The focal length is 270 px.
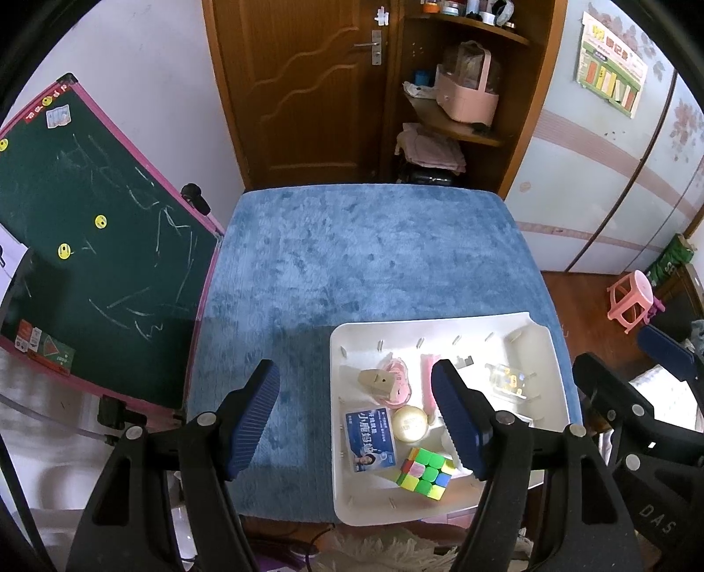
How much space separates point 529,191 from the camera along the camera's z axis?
838mm

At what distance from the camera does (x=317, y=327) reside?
0.415 m

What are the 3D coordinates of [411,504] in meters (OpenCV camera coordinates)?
(0.072, 0.262, 0.257)

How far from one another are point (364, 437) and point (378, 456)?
31 mm

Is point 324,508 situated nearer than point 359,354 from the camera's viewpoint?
Yes

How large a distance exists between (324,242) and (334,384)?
0.943 feet

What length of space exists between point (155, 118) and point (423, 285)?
3.357ft

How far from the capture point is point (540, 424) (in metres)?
0.300

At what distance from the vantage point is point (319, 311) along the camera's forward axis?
42.8 centimetres

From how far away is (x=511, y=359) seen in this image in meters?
0.379

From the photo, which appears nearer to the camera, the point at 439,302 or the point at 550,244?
the point at 439,302

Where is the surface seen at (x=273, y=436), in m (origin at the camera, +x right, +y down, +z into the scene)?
(-0.110, 0.197, 0.327)

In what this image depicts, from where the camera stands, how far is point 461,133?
2.400 ft

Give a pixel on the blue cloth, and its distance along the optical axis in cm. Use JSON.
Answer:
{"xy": [352, 247], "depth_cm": 49.8}

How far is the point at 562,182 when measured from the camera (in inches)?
30.23

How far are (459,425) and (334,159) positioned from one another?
1554mm

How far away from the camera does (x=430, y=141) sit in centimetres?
105.9

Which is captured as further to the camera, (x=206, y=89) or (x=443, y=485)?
(x=206, y=89)
